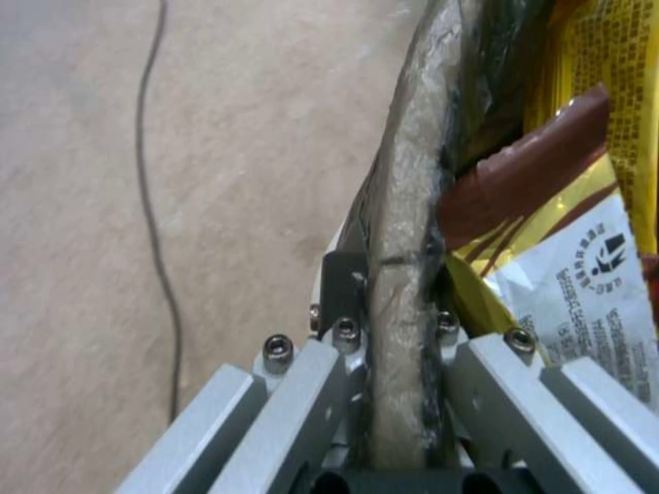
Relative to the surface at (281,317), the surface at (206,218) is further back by 7.4 cm.
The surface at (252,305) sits 45.4 cm from the camera.
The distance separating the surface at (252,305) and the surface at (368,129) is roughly 27.9 cm.
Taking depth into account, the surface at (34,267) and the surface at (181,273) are 24.8 cm apart.
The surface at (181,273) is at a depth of 48.6 cm.
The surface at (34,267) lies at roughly 51.8 cm from the camera.
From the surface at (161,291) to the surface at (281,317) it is 18.2 cm.
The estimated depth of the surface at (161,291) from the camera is 47.8 cm.
